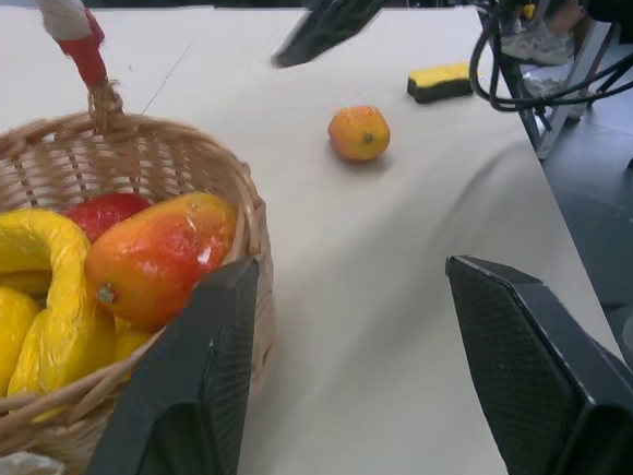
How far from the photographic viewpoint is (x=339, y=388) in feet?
0.810

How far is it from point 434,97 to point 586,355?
1.451 feet

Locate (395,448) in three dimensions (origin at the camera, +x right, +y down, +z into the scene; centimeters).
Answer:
(4.1, 10.9, 22.2)

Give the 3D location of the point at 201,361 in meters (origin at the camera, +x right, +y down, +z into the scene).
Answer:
(-0.017, 0.018, 0.062)

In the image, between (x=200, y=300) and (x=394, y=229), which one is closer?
(x=200, y=300)

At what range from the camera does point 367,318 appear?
0.280m

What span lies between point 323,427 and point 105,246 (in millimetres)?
146

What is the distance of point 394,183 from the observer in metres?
0.377

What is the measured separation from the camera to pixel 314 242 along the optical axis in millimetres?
328

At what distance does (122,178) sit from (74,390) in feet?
0.620

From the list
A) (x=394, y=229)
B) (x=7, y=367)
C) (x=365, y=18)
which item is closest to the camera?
(x=365, y=18)

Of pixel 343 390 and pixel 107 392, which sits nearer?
pixel 107 392

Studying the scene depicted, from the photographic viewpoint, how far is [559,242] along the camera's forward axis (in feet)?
1.080

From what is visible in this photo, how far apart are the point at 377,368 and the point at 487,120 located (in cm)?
30.9

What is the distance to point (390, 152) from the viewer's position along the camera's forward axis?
0.409 m

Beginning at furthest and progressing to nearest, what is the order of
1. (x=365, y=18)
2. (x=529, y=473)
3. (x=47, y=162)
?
1. (x=47, y=162)
2. (x=365, y=18)
3. (x=529, y=473)

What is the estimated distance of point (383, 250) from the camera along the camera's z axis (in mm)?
323

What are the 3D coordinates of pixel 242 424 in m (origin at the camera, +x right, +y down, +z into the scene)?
(-0.014, 0.035, 0.079)

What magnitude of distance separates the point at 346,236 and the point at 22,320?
0.707ft

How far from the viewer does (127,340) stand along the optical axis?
0.199m

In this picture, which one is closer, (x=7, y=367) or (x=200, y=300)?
(x=200, y=300)

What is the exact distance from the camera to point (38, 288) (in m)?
0.246

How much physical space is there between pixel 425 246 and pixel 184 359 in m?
0.283
